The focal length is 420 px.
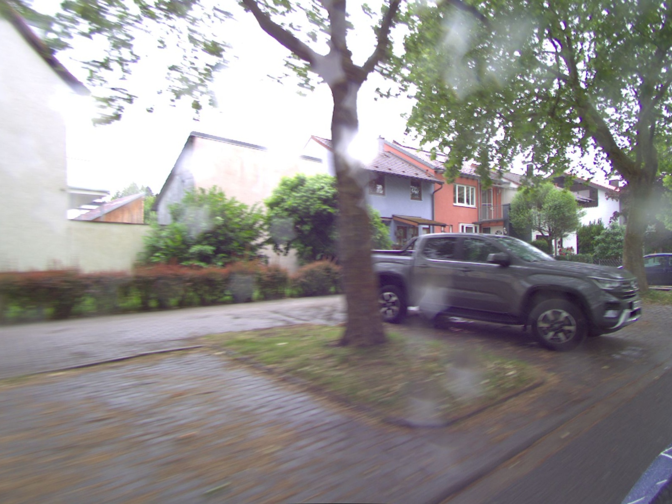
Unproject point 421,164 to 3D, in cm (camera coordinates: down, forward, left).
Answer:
(-570, 2816, -584)

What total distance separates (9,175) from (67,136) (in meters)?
2.15

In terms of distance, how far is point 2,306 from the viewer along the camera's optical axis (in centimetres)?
801

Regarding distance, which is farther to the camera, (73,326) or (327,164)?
(327,164)

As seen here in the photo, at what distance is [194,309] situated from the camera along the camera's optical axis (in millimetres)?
9788

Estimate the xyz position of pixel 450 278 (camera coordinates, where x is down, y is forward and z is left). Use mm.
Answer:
(466, 7689, -2118)

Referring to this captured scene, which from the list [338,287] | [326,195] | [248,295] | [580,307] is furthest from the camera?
[326,195]

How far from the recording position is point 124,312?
946cm

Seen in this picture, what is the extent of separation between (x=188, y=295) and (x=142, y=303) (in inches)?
44.0

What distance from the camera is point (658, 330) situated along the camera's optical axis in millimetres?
7747

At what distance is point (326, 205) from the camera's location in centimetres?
1514

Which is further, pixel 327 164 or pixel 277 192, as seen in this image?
pixel 327 164

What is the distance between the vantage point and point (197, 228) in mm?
15412

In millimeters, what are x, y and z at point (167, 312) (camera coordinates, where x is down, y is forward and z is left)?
(1296, 9378, 3772)

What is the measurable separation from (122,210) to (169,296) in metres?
28.2

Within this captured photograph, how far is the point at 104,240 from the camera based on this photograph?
15044 mm

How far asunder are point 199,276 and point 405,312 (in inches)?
212

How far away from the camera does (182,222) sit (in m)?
15.5

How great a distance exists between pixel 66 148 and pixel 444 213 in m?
21.3

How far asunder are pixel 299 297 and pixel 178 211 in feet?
23.6

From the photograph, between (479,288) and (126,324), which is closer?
(479,288)

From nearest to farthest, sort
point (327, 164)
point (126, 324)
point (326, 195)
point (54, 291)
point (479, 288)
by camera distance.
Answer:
point (479, 288) → point (126, 324) → point (54, 291) → point (326, 195) → point (327, 164)

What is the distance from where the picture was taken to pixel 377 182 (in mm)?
24330
